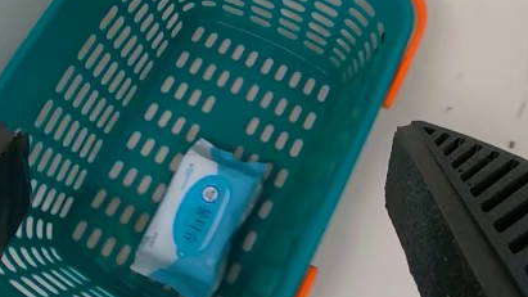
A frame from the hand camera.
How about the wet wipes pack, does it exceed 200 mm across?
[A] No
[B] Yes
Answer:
[A] No
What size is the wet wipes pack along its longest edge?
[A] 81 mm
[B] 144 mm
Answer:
[B] 144 mm
